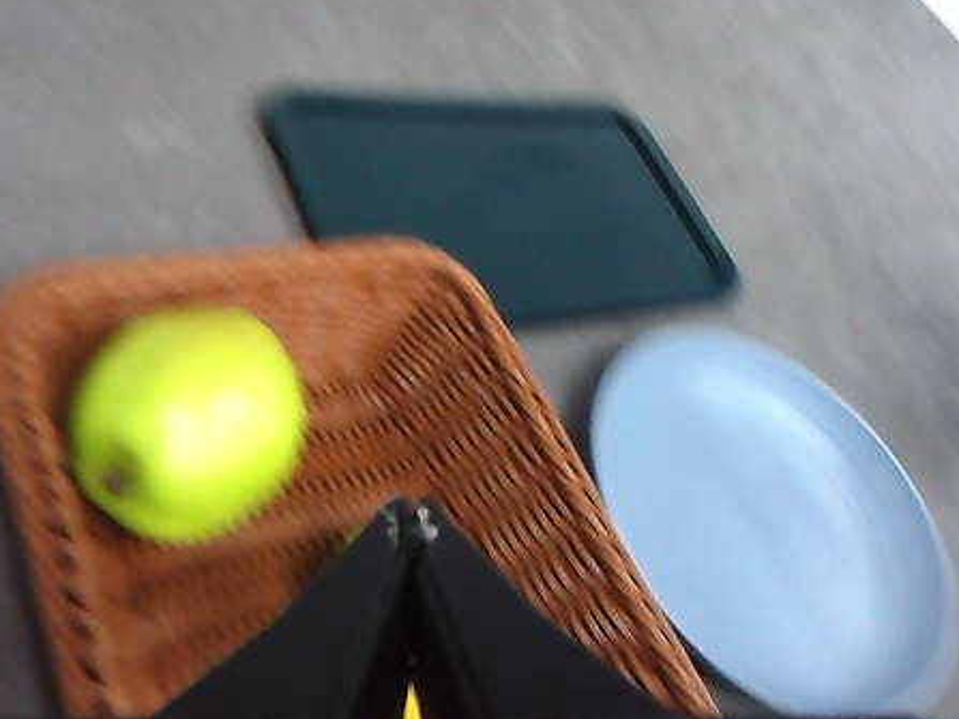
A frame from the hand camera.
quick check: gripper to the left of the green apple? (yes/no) no
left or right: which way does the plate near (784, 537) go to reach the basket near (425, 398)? left
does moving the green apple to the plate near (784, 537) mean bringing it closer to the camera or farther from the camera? farther
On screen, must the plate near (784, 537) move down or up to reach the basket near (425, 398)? up
